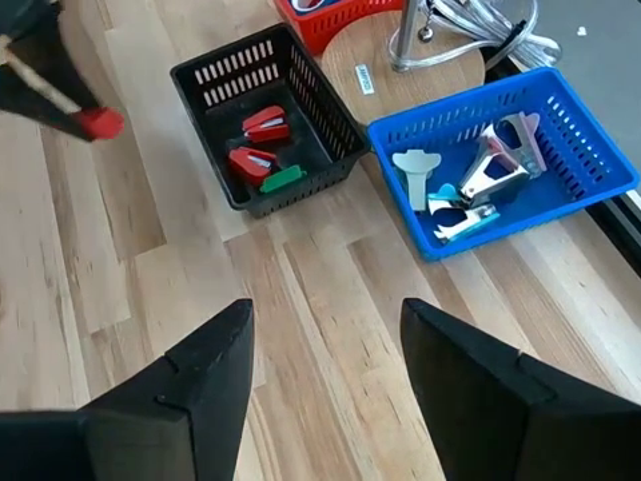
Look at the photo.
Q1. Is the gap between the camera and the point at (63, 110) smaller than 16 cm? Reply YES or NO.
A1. NO

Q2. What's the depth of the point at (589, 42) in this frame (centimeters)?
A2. 151.0 cm

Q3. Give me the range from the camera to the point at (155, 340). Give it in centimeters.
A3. 32.6 cm

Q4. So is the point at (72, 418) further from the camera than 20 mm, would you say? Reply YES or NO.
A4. YES

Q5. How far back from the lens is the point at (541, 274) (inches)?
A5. 13.1 in

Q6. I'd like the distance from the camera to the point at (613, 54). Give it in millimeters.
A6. 1485 mm

